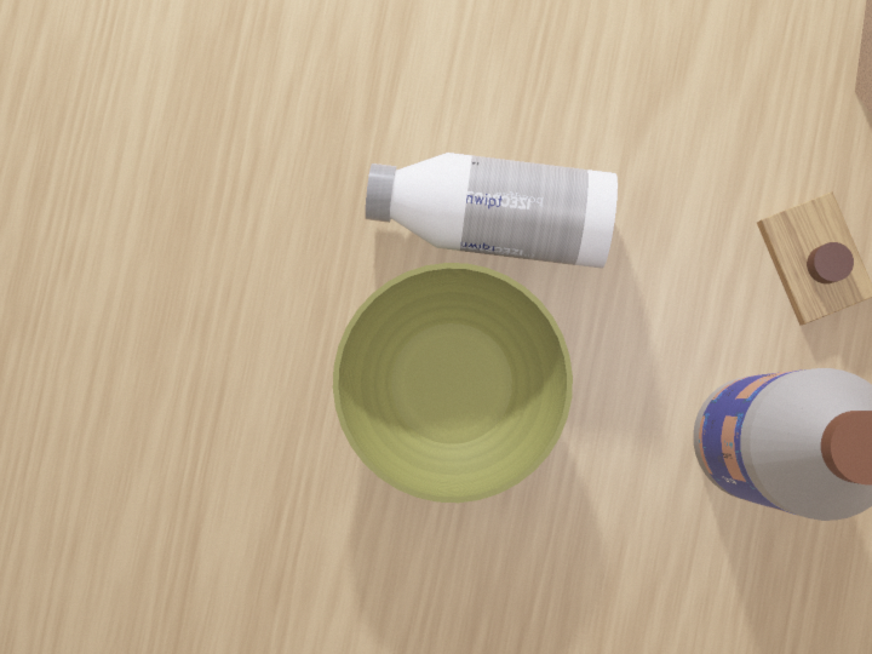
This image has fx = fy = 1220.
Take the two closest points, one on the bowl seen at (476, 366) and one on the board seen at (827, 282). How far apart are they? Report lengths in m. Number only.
0.13
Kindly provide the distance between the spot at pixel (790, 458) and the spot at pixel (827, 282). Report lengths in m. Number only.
0.16
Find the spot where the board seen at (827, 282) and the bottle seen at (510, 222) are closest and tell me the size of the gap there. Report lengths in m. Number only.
0.08
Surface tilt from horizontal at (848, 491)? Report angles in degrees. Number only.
59
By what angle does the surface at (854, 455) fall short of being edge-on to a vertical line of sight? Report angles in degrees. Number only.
90
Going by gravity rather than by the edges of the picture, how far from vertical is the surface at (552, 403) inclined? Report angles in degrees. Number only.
27
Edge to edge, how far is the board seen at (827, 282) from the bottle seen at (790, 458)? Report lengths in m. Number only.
0.03
